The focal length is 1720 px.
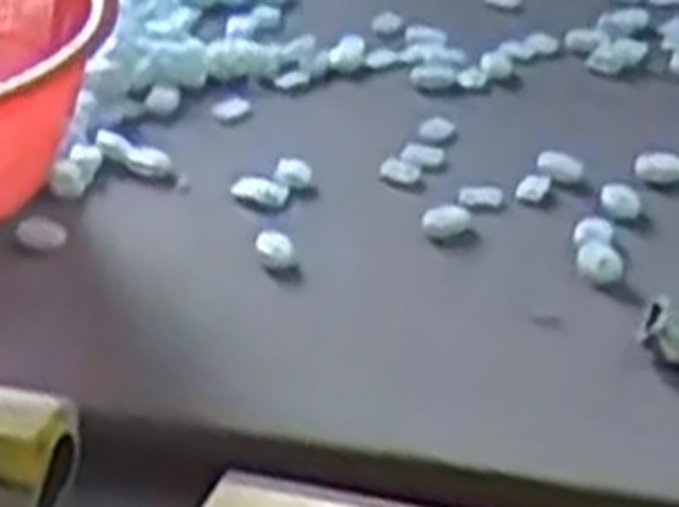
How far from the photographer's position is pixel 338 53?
0.93 meters

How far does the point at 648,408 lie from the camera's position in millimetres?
639

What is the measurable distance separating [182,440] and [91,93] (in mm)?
276

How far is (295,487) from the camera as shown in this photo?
60.7cm

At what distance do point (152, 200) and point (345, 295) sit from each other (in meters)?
0.13

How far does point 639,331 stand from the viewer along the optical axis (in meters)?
0.68

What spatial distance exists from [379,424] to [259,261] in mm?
120

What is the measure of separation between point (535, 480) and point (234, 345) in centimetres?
14.2

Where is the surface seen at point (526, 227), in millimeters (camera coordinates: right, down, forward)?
(82, -11, 764)

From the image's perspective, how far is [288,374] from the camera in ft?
2.18

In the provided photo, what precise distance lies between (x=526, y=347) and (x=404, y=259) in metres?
0.08

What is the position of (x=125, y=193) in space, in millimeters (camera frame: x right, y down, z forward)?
(-100, -28, 801)

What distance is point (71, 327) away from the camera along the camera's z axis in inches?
27.60

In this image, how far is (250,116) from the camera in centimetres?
86.4

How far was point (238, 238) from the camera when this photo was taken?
29.93 inches

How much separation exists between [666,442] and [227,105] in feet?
1.11

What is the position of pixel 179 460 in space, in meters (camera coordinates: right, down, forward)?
(-0.059, 0.076, 0.630)

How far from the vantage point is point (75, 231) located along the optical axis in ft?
2.48
